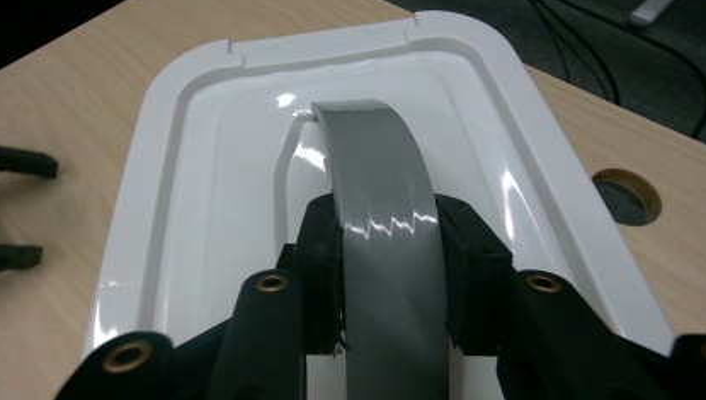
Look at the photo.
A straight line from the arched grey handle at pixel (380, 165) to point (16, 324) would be 30.2 cm long.
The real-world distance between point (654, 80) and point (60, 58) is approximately 148.9 cm.
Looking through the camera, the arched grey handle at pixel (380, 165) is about 9.9 cm away.
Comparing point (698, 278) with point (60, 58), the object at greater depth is point (60, 58).
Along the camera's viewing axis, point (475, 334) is 7.8 cm out.
